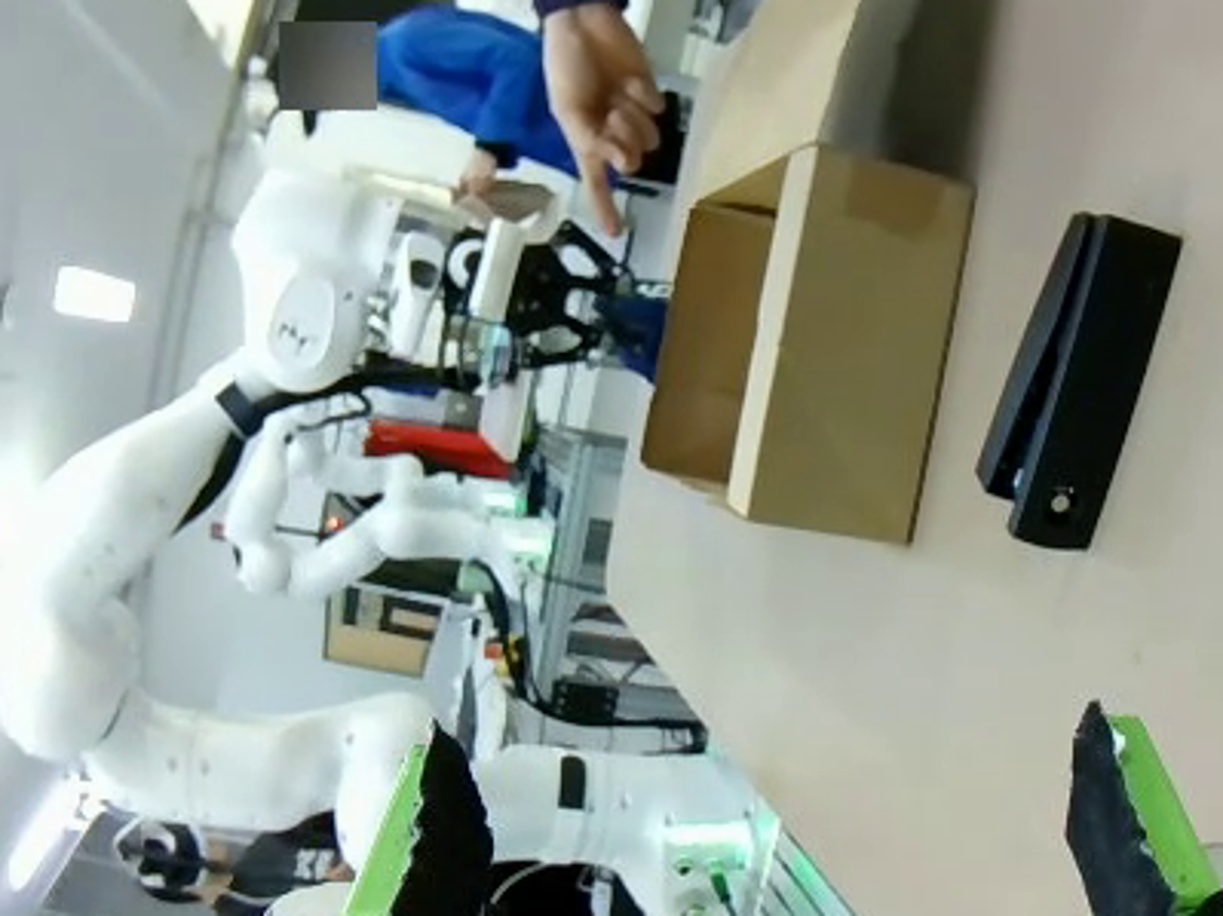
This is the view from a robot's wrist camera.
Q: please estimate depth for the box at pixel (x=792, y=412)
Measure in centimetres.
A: Roughly 51.6 centimetres.
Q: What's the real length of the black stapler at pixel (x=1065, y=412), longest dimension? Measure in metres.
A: Around 0.120 metres long.
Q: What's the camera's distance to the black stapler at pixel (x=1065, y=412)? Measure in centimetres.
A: Depth: 39.0 centimetres.
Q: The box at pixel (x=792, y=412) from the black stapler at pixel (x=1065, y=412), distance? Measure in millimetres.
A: Around 157 millimetres.
